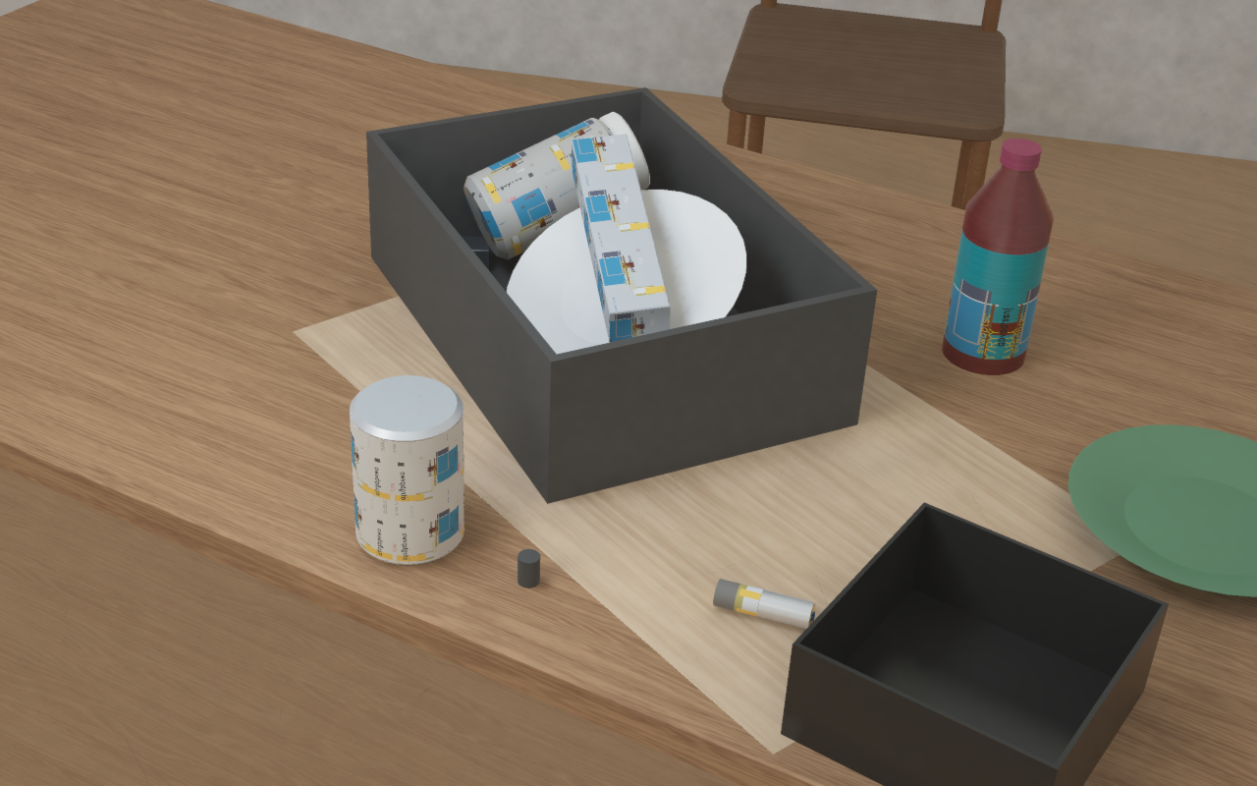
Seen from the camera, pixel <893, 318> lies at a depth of one hundred forty-eight centimetres.
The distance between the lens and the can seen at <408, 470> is one hundred thirteen centimetres.
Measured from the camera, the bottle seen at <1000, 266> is one hundred thirty-six centimetres away.
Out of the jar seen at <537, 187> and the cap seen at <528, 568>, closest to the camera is the cap.
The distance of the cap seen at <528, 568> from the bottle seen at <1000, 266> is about forty-six centimetres.
